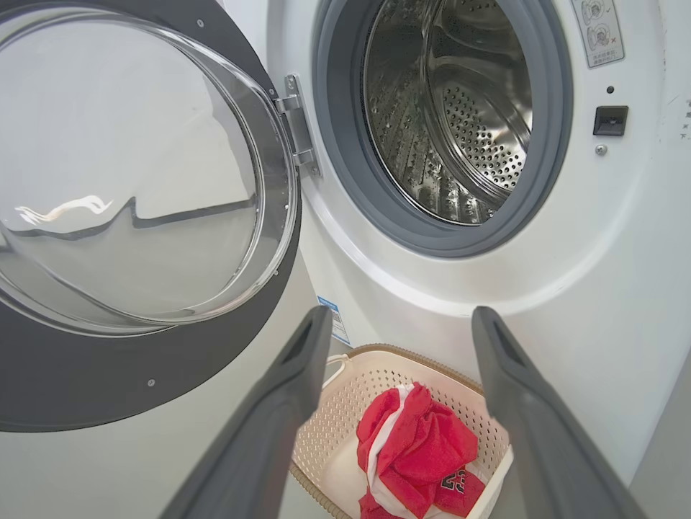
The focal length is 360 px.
<question>I need to know: is the spot at pixel (297, 24) nearer the camera than the spot at pixel (417, 378) is? Reply YES or NO.</question>
<answer>YES</answer>
<question>I'm trying to tell which is farther from the camera, the spot at pixel (618, 116) or the spot at pixel (373, 225).</question>
<answer>the spot at pixel (373, 225)</answer>
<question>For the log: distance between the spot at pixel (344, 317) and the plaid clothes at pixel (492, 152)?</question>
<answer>I can't tell, because I don't see any plaid clothes.</answer>
<question>Give the pixel coordinates of the clothes.</question>
<answer>(419, 447)</answer>
